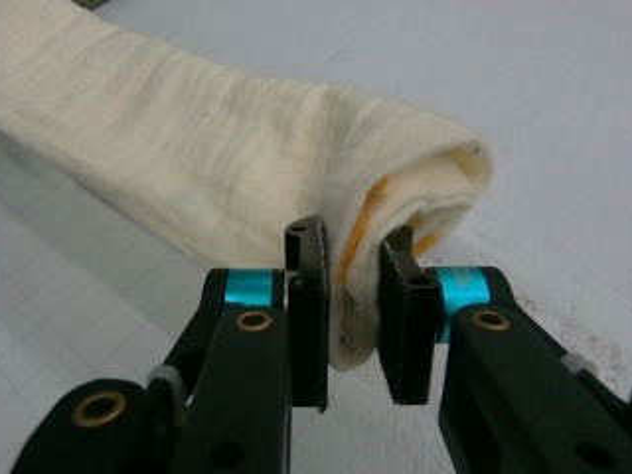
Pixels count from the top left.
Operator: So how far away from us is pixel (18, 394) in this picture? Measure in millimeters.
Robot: The distance between the lens and pixel (18, 394) is 161 millimeters.
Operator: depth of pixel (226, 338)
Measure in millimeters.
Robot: The depth of pixel (226, 338) is 64 millimeters.
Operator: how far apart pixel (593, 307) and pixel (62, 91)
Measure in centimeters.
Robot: A straight line from pixel (593, 307) to pixel (62, 91) would be 23.3 centimeters long.
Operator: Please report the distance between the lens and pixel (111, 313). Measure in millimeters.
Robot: Pixel (111, 313) lies at roughly 180 millimeters from the camera.
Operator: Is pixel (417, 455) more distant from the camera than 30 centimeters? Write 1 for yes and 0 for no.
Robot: 0
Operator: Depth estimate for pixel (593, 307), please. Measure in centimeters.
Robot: The range from the camera to pixel (593, 307) is 15.9 centimeters.
